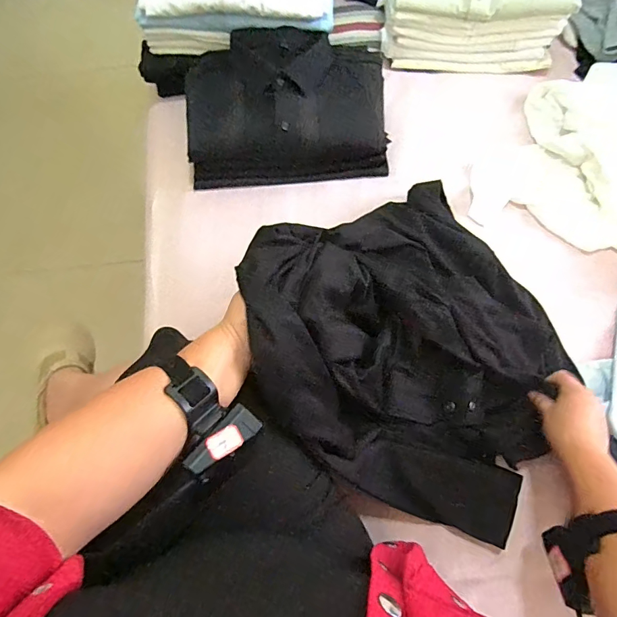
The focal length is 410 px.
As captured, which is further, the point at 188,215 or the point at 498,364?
the point at 188,215

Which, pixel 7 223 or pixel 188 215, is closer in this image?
pixel 188 215

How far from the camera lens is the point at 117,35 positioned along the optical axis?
1.698 m

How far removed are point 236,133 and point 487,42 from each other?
463 mm

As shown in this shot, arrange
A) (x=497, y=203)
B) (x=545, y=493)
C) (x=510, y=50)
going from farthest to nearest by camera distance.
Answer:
(x=510, y=50)
(x=497, y=203)
(x=545, y=493)

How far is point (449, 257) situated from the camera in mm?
566

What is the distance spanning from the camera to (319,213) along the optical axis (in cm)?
66.4

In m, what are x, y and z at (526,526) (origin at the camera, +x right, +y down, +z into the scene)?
(0.261, 0.261, 0.495)

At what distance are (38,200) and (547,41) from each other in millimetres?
1589

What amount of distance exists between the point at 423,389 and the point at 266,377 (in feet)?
0.710

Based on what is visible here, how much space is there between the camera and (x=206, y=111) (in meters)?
0.629

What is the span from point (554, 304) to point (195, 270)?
536mm

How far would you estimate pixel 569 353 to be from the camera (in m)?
0.569

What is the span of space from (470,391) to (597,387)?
0.605 feet

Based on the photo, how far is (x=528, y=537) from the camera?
0.491m

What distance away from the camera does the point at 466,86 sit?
72.9 cm

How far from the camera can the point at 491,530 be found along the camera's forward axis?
0.492m

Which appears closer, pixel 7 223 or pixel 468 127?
pixel 468 127

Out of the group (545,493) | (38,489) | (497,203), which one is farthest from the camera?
(497,203)

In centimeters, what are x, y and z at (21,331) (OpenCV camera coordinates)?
(-98.7, 8.0, 142.4)

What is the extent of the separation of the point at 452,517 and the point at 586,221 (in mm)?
470

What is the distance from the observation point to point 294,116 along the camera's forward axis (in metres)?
0.623

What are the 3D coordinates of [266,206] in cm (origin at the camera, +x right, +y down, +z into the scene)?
(-6.7, -16.3, 66.5)
